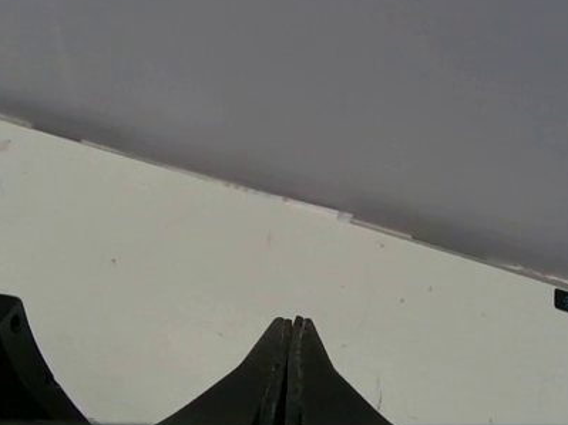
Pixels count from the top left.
How far is the surface at (329, 418) from where the picture was taken? Roughly is fine. Don't use digits. Answer: Eight centimetres.
From the viewpoint of this shot, is the surface at (264, 394) under 5 centimetres away? True or false? Answer: False.
How much distance separates the camera from the surface at (282, 273)? Roughly is fine. Don't use digits. Answer: Sixty-two centimetres.
Check whether the distance from the camera to the surface at (405, 31) exceeds 40 centimetres. True or false? Answer: True.
How far does the camera sit from the surface at (380, 250)? Roughly is fine. Don't use digits. Answer: Sixty-five centimetres.
If you measured straight from the surface at (405, 31) to the surface at (380, 250) with a ruler, what would you get? Roughly is fine. Don't use digits. Answer: Twenty-four centimetres.
Looking at this photo, what's the depth of the surface at (165, 12)? Roughly is fine. Don't use digits. Answer: Sixty-four centimetres.
